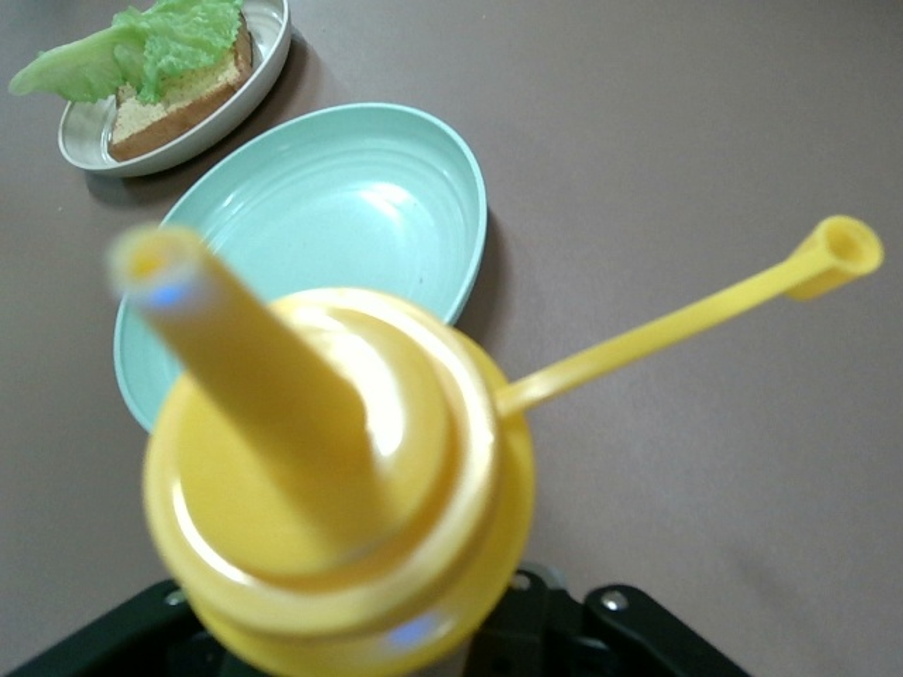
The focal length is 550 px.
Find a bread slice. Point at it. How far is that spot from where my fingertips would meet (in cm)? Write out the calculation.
Where the fingertips would meet: at (419, 539), depth ≈ 16.4 cm
Bread slice: at (143, 126), depth ≈ 37.7 cm
Forward = object depth - fingertip depth = 37.7 - 16.4 = 21.3 cm
Right of the fingertips ≈ -20.7 cm
Down from the fingertips ≈ -21.0 cm
Distance = √(forward² + right² + down²) = √(21.3² + (-20.7)² + (-21.0)²) = 36.4 cm
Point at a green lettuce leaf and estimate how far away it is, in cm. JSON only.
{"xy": [179, 35], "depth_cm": 37.5}
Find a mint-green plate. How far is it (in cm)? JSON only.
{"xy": [361, 193], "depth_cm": 29.2}
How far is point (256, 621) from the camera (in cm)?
8.2
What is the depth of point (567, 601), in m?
0.117
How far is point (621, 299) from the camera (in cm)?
22.0
